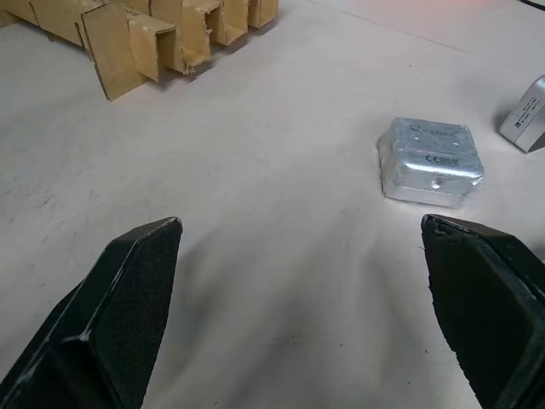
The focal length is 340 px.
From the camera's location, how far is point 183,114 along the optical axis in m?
0.200

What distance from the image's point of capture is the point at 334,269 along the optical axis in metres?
0.143

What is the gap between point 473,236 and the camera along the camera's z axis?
0.075m

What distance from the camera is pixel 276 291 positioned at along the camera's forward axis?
0.135m

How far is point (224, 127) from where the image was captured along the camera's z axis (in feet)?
0.646

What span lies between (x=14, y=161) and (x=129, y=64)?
8.2cm

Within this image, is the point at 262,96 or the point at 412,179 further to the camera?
the point at 262,96

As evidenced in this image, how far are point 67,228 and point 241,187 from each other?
80mm

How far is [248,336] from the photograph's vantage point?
0.404ft

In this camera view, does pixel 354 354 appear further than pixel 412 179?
No

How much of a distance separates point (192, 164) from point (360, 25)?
22.5 centimetres

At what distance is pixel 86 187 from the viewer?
0.163 metres

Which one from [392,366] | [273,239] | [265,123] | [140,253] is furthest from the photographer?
[265,123]

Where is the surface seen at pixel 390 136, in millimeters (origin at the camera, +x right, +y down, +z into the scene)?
(64, -35, 177)

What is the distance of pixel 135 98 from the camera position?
20.6cm

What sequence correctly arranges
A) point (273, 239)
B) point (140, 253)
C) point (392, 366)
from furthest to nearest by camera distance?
point (273, 239) > point (392, 366) > point (140, 253)

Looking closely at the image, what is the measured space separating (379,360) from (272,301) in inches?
1.73

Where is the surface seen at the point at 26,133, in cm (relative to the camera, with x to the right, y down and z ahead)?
(-13.2, -3.8, 18.2)

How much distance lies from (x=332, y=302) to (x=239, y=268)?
4.0cm

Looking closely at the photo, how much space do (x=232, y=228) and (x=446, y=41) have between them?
0.905 ft

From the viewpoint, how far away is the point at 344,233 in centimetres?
15.6

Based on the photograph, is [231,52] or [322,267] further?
[231,52]

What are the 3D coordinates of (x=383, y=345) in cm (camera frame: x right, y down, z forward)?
(4.2, 5.2, 12.3)
